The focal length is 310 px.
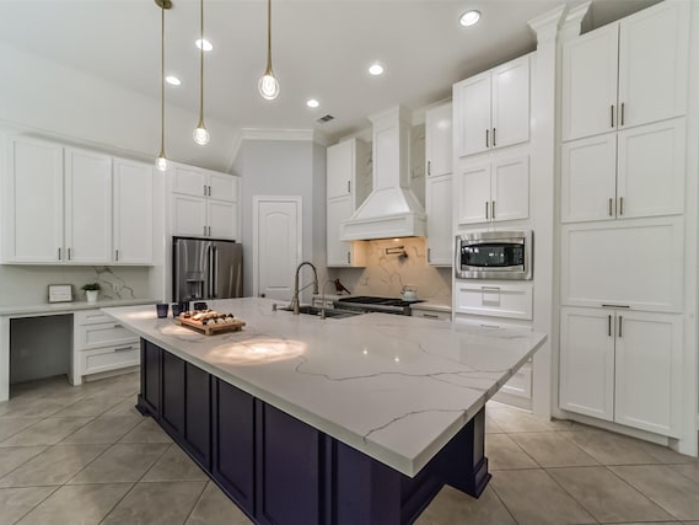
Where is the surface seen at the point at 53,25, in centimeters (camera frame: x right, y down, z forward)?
(-228, -183, 236)

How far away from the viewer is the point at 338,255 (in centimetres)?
432

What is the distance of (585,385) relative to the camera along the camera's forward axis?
2284 mm

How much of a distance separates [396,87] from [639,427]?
353 cm

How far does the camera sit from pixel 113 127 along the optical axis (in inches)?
136

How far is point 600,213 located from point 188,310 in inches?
119

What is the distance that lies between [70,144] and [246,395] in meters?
3.82

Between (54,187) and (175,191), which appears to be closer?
(54,187)

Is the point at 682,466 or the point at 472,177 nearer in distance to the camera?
the point at 682,466

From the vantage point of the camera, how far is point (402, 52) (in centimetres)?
271

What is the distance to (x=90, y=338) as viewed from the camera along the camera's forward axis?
322 centimetres

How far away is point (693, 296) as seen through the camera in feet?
6.32

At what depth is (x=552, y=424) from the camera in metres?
2.36

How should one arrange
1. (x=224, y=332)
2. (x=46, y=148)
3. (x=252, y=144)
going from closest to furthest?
(x=224, y=332), (x=46, y=148), (x=252, y=144)

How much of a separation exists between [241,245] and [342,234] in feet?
4.67

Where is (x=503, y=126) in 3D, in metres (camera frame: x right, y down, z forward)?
(1.32, -1.17, 2.62)

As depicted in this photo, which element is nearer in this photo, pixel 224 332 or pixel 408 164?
pixel 224 332

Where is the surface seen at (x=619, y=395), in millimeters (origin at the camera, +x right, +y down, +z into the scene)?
(1915, 939, 2160)

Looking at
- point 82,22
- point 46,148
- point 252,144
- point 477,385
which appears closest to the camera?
point 477,385

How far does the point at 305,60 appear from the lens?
2.82 m

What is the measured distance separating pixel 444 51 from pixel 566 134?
49.5 inches

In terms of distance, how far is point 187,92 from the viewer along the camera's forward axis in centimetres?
328

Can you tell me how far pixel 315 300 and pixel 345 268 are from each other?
31.9 inches
